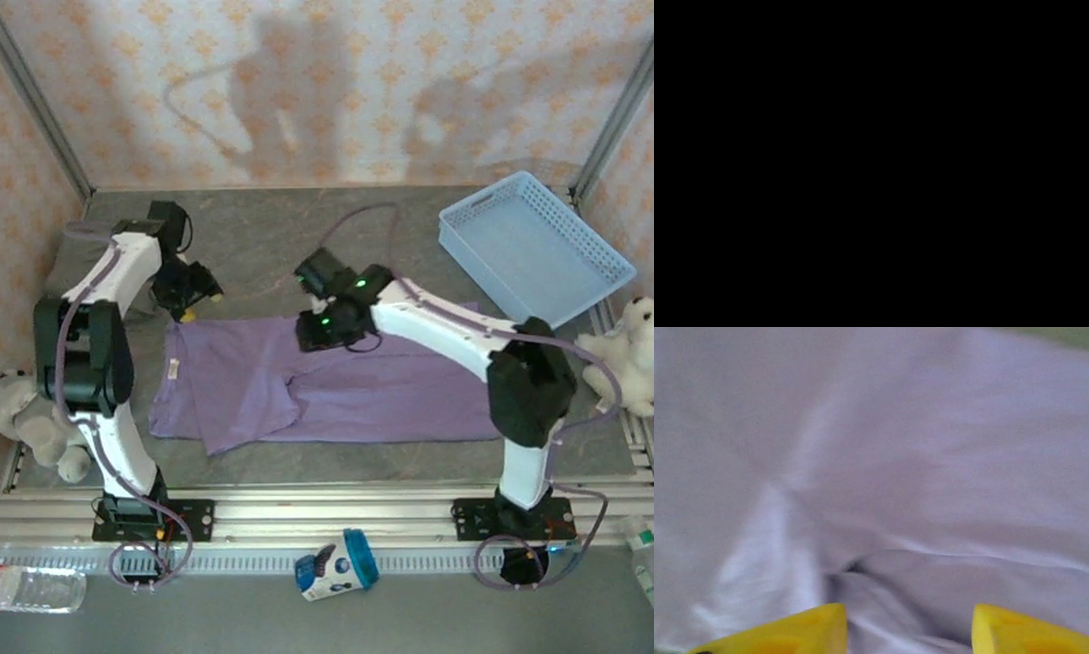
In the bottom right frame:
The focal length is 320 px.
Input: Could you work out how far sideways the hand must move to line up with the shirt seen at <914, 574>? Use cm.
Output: right by 0.3 centimeters
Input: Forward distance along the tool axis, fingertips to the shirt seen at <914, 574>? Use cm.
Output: 8.8 centimeters
